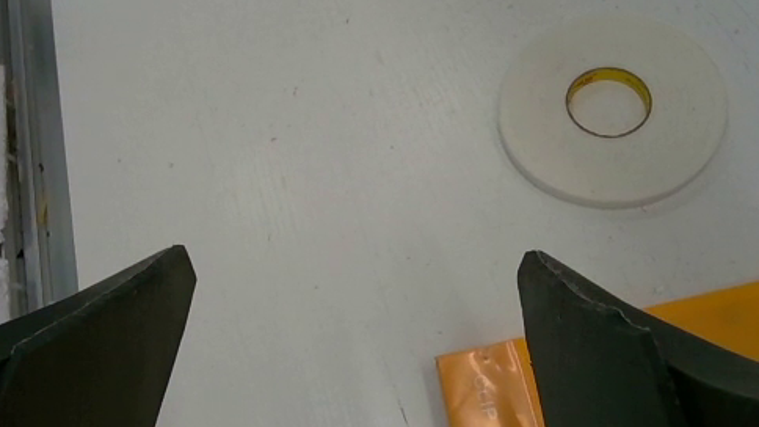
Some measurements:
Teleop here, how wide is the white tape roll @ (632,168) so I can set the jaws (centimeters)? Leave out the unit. 10.9
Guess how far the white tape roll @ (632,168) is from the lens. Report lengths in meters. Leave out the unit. 0.299
